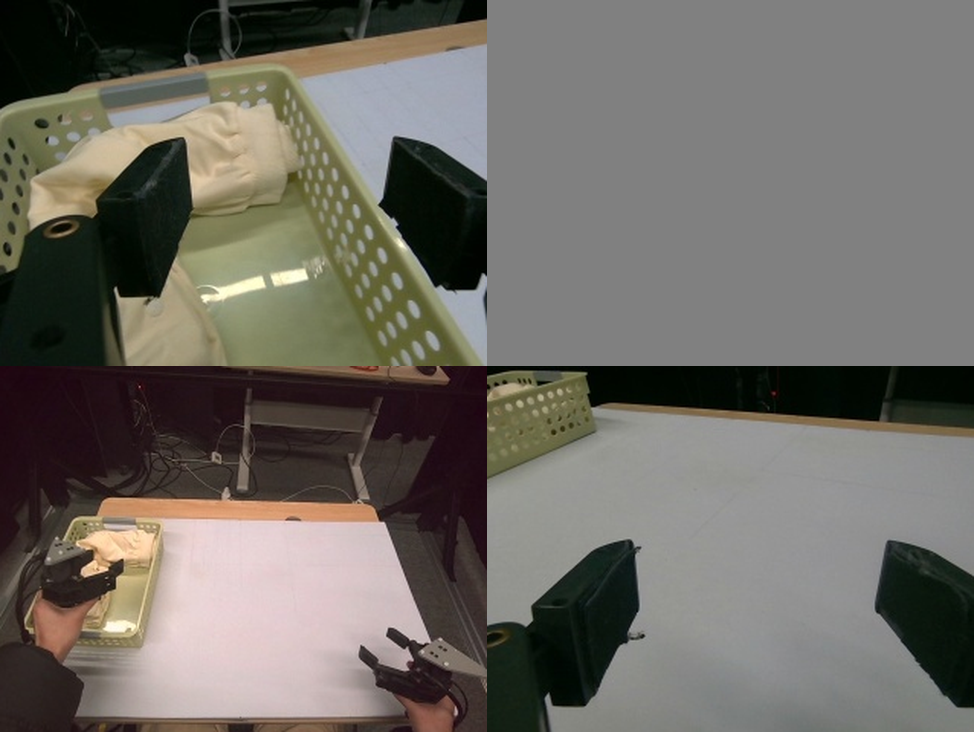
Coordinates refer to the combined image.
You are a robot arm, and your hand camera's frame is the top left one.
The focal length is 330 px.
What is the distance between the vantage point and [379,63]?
44.3 centimetres

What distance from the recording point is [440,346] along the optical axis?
0.139 metres

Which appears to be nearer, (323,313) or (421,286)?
(421,286)

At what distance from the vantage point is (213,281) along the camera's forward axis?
238 mm

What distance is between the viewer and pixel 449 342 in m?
0.132

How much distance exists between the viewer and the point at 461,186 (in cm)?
7.3

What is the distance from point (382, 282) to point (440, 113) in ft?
0.859

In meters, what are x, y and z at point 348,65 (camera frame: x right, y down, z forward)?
(0.146, -0.163, 0.444)

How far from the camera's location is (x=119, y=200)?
75 millimetres

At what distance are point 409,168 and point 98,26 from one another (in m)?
1.780

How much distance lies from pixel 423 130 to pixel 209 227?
24.4 cm

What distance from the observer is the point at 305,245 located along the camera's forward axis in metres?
0.251

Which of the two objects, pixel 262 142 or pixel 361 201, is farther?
pixel 262 142

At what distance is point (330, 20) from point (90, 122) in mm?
2049

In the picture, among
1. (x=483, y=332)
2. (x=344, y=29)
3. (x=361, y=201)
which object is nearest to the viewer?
(x=361, y=201)

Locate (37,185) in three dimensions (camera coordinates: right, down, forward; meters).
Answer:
(-0.131, 0.001, 0.223)

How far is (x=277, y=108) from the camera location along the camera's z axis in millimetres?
283
